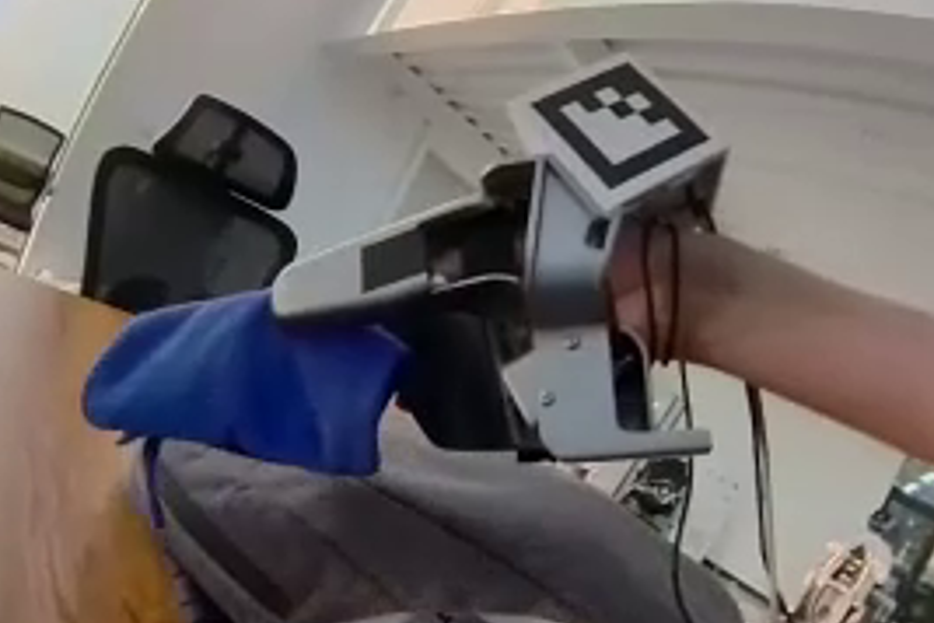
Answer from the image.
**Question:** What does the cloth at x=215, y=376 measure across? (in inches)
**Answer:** It's about 2.7 inches across.

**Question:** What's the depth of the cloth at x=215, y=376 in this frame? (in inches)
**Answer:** Looks like 8.6 inches.

